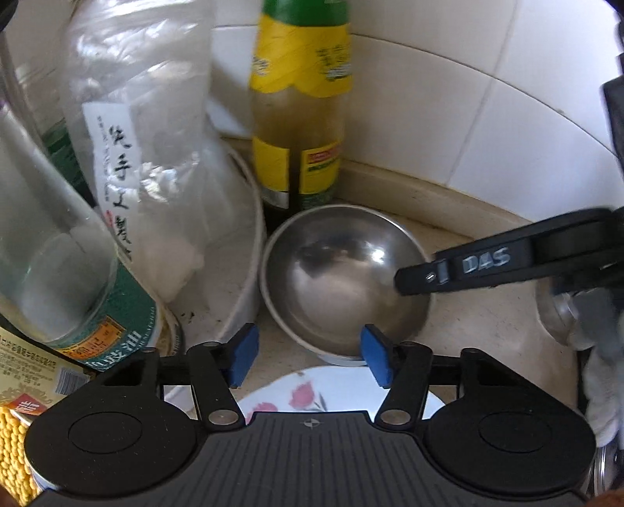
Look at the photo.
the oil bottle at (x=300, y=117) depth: 5.8 inches.
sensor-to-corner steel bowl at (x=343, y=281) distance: 8.7 inches.
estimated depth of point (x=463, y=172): 8.8 inches.
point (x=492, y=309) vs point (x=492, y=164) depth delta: 1.4 inches.
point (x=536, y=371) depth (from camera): 8.1 inches.
